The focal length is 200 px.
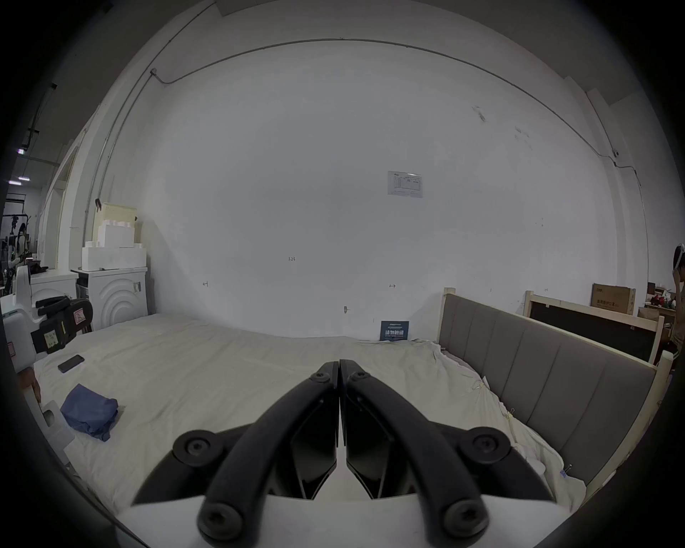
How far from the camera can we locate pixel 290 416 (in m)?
0.057

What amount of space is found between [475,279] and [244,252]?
151.9cm

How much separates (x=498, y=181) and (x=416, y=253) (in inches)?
35.99

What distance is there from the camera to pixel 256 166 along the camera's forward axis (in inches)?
45.40

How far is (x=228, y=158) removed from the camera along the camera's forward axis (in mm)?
1150

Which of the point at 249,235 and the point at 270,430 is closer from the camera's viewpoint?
the point at 270,430

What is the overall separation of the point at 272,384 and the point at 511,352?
0.829m

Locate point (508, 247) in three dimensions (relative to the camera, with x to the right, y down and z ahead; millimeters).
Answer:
(1201, -197, 1147)

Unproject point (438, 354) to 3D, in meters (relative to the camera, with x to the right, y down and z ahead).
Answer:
(0.464, 0.387, 0.865)

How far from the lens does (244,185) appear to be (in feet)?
3.813

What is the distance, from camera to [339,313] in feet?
3.930

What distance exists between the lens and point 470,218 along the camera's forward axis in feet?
3.761

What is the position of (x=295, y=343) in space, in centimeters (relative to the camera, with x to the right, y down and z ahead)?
(-26.0, 37.3, 104.7)

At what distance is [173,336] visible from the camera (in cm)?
82.1

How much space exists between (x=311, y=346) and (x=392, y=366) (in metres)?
0.430

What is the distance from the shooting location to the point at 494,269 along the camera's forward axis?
1.162 m

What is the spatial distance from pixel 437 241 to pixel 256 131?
1458 mm

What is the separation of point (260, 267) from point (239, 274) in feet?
0.512

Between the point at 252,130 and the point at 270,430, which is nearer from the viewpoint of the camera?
the point at 270,430

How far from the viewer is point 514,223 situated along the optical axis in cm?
113.1

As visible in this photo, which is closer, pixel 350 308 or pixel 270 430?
pixel 270 430
